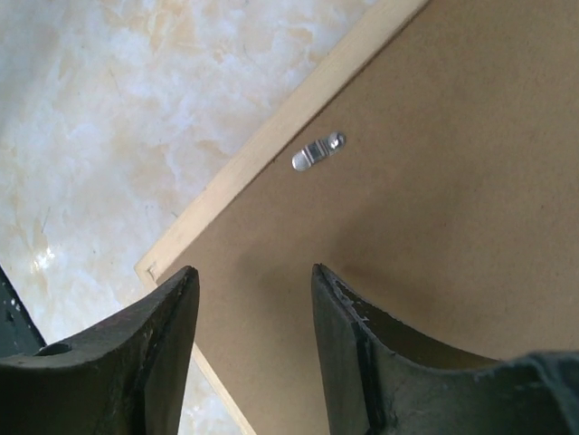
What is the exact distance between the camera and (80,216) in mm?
238

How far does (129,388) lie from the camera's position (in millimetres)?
71

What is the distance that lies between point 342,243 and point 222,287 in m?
0.059

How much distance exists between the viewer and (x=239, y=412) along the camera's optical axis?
0.172 meters

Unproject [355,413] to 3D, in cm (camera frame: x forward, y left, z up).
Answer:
(8.5, -1.4, -4.3)

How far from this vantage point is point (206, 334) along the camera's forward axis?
0.178 m

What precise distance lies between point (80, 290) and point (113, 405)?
203 mm

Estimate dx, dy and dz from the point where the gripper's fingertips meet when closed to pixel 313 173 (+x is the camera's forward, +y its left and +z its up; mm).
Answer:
(14, -23, 40)

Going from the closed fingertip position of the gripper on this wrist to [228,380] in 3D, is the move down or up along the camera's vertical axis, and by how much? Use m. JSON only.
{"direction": "down", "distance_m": 0.051}

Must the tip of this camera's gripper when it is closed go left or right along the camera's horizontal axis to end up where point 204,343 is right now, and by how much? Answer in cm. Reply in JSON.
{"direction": "left", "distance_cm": 2.6}

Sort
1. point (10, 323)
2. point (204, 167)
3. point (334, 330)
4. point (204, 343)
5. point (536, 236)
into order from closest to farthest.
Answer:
point (334, 330)
point (536, 236)
point (204, 343)
point (204, 167)
point (10, 323)

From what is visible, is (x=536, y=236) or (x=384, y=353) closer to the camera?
(x=384, y=353)

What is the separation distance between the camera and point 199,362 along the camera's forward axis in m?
0.181

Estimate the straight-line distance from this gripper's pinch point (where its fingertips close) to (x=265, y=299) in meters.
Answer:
0.024

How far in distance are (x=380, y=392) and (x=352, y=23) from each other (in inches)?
6.24

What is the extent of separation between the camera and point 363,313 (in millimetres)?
99

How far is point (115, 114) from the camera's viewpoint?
0.226 m

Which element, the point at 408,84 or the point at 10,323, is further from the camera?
the point at 10,323

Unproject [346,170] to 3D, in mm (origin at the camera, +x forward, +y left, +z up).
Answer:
(158, -22, 18)

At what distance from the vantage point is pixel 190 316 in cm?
12.9

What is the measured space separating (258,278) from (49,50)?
21.4cm

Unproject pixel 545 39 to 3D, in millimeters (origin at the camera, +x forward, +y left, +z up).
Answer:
(135, -86, 59)

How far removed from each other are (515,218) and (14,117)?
0.305 metres

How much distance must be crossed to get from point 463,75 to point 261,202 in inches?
3.58

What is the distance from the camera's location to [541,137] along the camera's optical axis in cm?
13.5

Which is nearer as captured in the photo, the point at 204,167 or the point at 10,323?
the point at 204,167

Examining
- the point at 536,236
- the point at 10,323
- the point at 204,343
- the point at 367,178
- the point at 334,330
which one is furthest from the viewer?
the point at 10,323
